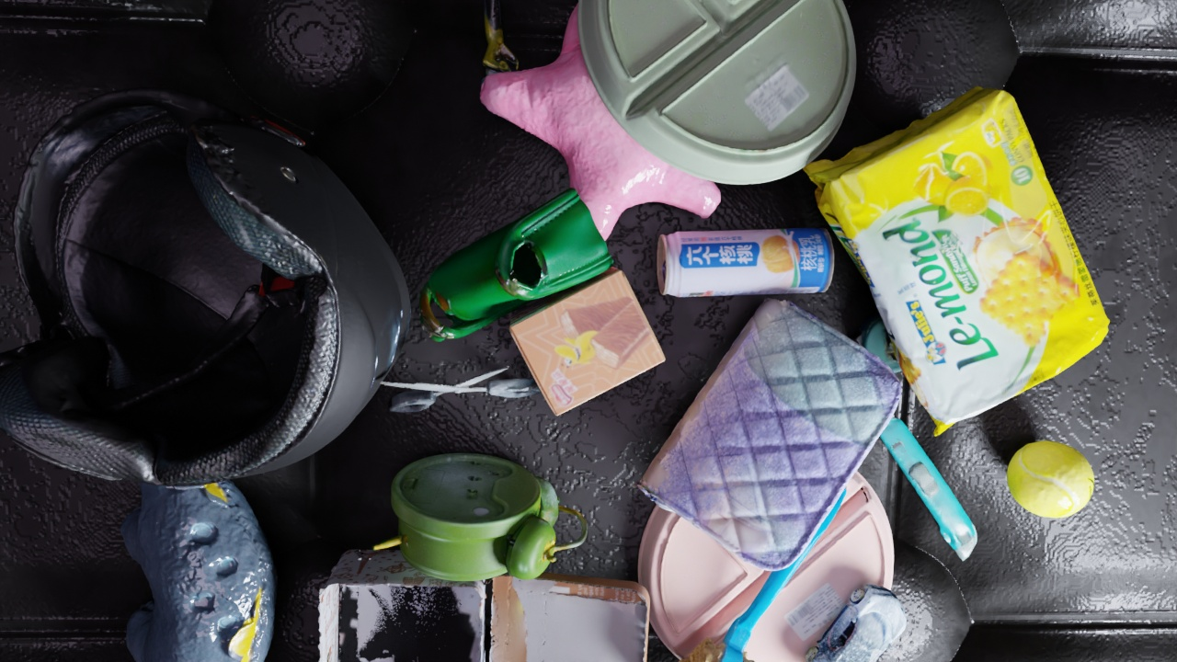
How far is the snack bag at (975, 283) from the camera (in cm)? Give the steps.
Opposite edges: (904, 128), (1030, 389)
Real size ≈ 22.8 cm
Size in the image = sqrt((1030 - 904)^2 + (389 - 128)^2) = 290 px
Focal length ≈ 840 px
Distance from the camera = focal length * real size / size in the image = 840 * 22.8 / 290 = 66.0 cm
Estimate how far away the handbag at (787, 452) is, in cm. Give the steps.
Opposite edges: (844, 335), (708, 534)
Real size ≈ 19.3 cm
Size in the image = sqrt((844 - 708)^2 + (534 - 335)^2) = 241 px
Distance from the camera = focal length * real size / size in the image = 840 * 19.3 / 241 = 67.3 cm
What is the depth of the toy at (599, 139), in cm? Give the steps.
Opposite edges: (567, 22), (716, 209)
Real size ≈ 18.5 cm
Size in the image = sqrt((716 - 567)^2 + (209 - 22)^2) = 239 px
Distance from the camera = focal length * real size / size in the image = 840 * 18.5 / 239 = 65.0 cm
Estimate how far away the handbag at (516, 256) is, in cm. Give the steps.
Opposite edges: (421, 317), (595, 226)
Real size ≈ 14.7 cm
Size in the image = sqrt((595 - 421)^2 + (317 - 226)^2) = 196 px
Distance from the camera = focal length * real size / size in the image = 840 * 14.7 / 196 = 63.0 cm
